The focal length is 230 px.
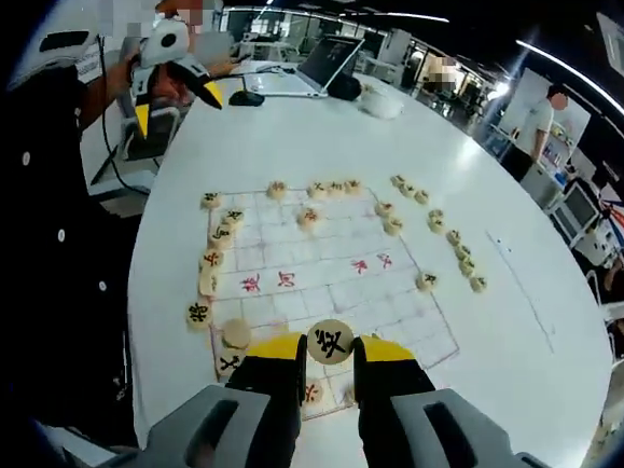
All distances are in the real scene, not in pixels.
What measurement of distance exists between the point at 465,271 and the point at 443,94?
6.279 m

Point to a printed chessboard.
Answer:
(326, 273)

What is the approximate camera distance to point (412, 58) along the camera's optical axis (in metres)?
4.135

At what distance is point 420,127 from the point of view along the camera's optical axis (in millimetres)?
696

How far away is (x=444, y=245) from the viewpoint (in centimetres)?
31.0

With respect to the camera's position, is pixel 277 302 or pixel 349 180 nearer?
pixel 277 302

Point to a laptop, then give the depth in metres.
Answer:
(336, 60), 0.613 metres

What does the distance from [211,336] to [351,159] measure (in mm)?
381

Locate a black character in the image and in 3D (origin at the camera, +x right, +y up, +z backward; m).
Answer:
[331, 341], at (0.010, -0.060, -0.118)

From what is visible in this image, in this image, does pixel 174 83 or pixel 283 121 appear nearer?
pixel 174 83

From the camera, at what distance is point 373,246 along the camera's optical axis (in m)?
0.283

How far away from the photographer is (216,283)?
0.208m

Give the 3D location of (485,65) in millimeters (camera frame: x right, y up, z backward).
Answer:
(4080, 4107, -3091)

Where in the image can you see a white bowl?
(384,100)

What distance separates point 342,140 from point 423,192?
0.212m

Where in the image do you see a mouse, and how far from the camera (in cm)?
(246,98), 51.7 cm

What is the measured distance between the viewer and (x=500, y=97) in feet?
9.953

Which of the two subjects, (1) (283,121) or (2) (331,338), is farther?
(1) (283,121)

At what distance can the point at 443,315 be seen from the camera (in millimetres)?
231

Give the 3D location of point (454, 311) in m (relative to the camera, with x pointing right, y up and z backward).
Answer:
(0.178, -0.100, -0.237)

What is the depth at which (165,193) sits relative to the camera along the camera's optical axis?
11.04 inches

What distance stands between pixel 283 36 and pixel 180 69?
610.2 centimetres
